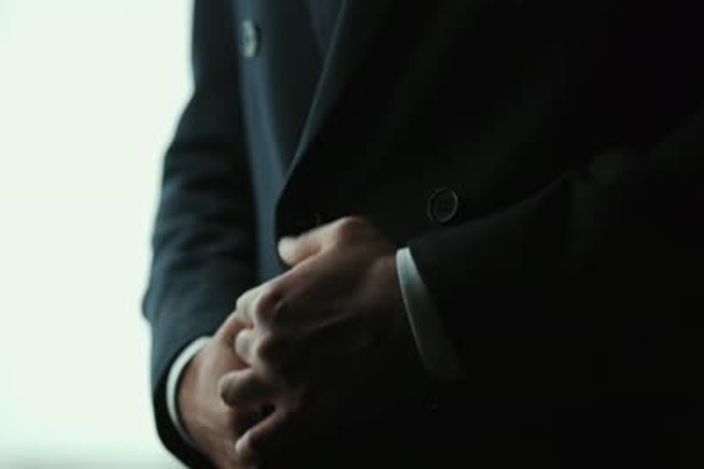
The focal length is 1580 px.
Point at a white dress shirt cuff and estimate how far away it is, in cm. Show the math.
Position in the image: (425, 322)
Edges: (399, 251), (448, 379)
Size in the image = sqrt((448 - 399)^2 + (379 - 251)^2) = 137 px
True size ≈ 7.8 cm
Distance = focal length * true size / size in the image = 1580 * 7.8 / 137 = 90.0 cm
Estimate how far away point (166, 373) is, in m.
1.05
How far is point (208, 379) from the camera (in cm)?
98.7
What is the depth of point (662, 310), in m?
0.90
